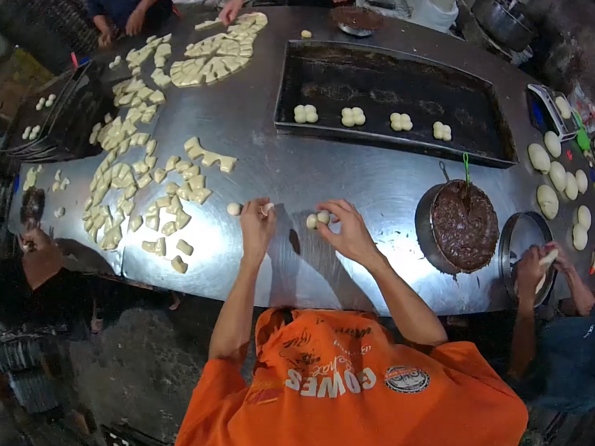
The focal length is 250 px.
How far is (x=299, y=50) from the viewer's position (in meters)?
0.681

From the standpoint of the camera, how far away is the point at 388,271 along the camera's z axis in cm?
41.3

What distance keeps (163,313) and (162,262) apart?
0.986 m

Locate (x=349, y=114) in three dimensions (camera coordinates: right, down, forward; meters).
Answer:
(0.149, -0.307, 0.638)

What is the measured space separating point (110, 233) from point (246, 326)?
0.526m

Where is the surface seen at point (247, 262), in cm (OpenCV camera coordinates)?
(-9.9, 7.7, 47.6)

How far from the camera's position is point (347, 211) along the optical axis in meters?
0.447

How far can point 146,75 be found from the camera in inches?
28.37

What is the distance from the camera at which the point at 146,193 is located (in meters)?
0.626

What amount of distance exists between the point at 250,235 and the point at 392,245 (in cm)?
35.0

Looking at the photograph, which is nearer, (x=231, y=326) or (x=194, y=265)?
(x=231, y=326)

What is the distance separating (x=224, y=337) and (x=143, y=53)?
1.179m

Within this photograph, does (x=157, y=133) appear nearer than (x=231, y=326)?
No

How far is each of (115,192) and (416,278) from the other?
0.919 metres

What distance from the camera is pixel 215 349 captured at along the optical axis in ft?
1.237

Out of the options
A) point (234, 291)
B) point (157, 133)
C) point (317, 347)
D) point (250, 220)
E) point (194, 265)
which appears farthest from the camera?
point (157, 133)

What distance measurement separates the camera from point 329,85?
67.8cm

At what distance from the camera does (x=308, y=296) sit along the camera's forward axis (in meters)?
0.573

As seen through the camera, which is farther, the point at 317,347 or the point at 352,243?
the point at 352,243

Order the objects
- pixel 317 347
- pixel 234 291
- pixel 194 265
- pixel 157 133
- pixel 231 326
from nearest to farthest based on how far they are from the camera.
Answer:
pixel 317 347 → pixel 231 326 → pixel 234 291 → pixel 194 265 → pixel 157 133

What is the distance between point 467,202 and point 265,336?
62.5 centimetres

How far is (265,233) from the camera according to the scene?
508mm

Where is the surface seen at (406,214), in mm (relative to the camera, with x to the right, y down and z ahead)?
(286, -21, 600)
